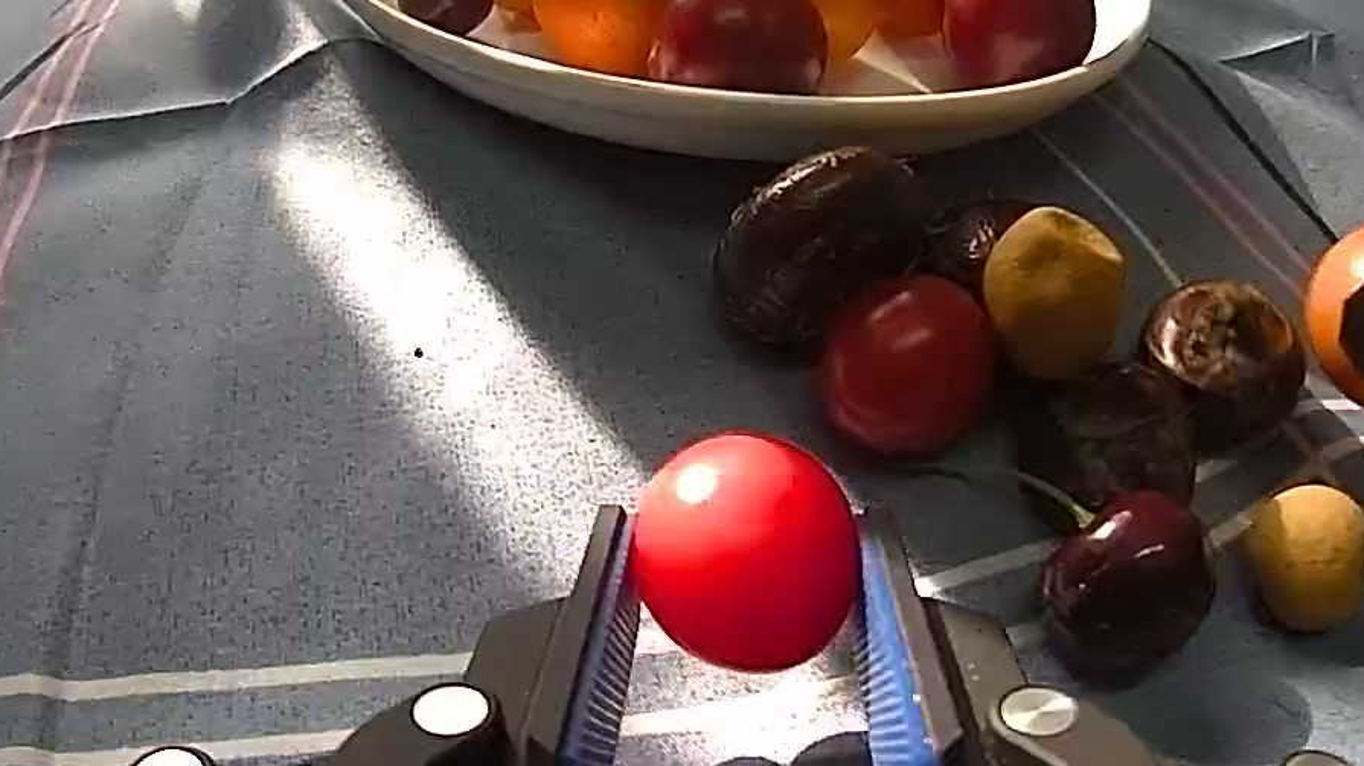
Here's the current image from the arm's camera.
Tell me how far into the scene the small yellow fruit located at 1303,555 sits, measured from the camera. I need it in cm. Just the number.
13.5

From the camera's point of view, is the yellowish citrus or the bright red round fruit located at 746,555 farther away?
yellowish citrus

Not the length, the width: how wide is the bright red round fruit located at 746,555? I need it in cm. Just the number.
2.8

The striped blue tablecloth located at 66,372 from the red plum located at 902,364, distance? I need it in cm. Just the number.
16.7

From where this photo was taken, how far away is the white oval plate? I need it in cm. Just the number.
18.4

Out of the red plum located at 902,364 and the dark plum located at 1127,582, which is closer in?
dark plum

